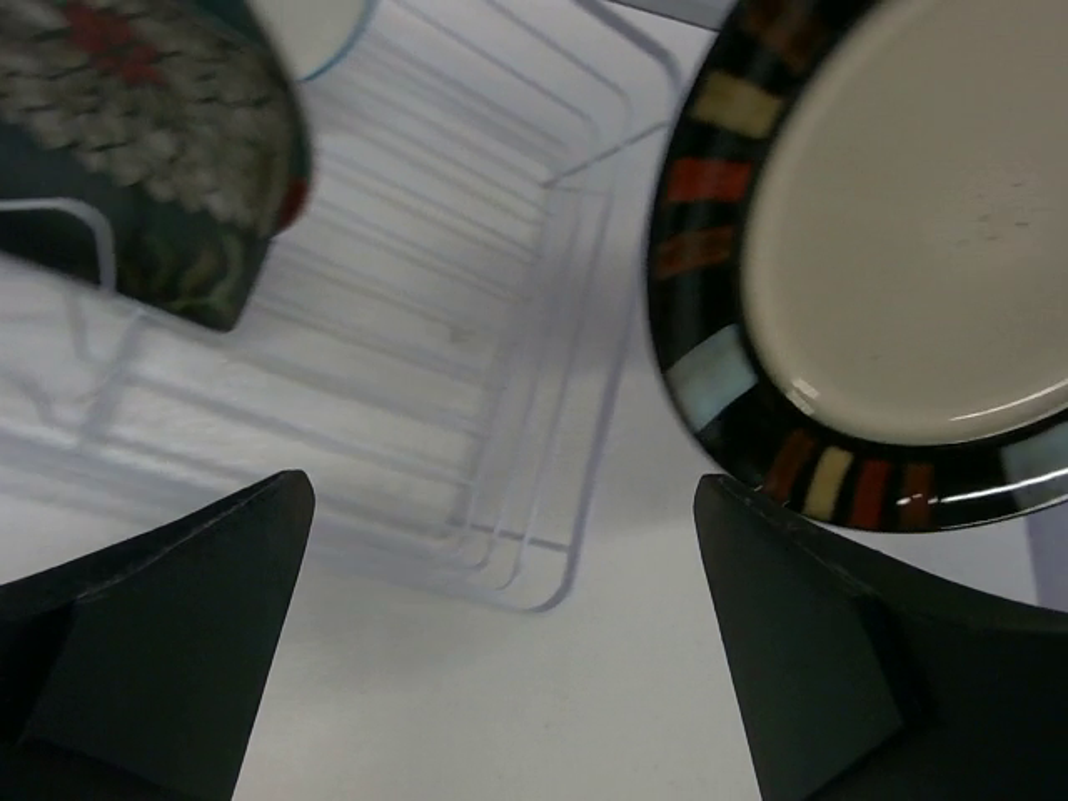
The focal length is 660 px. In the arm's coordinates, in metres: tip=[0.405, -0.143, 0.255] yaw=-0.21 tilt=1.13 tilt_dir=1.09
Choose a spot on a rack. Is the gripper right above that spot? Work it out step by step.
Rack: pixel (424, 357)
Where the gripper would land: (306, 507)
Error right in the picture: about 0.063 m
Error up in the picture: about 0.089 m
Picture right, in the arm's axes = (cos(yaw), sin(yaw)) = (cos(-0.21), sin(-0.21)) = (0.978, -0.208)
Picture up, in the arm's axes = (-sin(yaw), cos(yaw)) = (0.208, 0.978)
Move = error right * picture right + error up * picture up = 0.063 * (0.978, -0.208) + 0.089 * (0.208, 0.978) = (0.080, 0.074) m
Target = tip + move = (0.405, -0.143) + (0.080, 0.074) = (0.485, -0.069) m
Length of the move = sqrt(0.080^2 + 0.074^2) = 0.109 m
Lined up (within 0.02 m)? 0.109 >= 0.02, so no
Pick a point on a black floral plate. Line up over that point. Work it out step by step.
Black floral plate: pixel (843, 479)
Where the gripper would land: (306, 507)
Error right in the picture: about 0.145 m
Error up in the picture: about 0.006 m
Picture right, in the arm's axes = (cos(yaw), sin(yaw)) = (cos(-0.21), sin(-0.21)) = (0.978, -0.208)
Picture up, in the arm's axes = (-sin(yaw), cos(yaw)) = (0.208, 0.978)
Move = error right * picture right + error up * picture up = 0.145 * (0.978, -0.208) + 0.006 * (0.208, 0.978) = (0.143, -0.024) m
Target = tip + move = (0.405, -0.143) + (0.143, -0.024) = (0.548, -0.167) m
Length of the move = sqrt(0.143^2 + (-0.024)^2) = 0.145 m
Lined up before moving (within 0.02 m)? 0.145 >= 0.02, so no
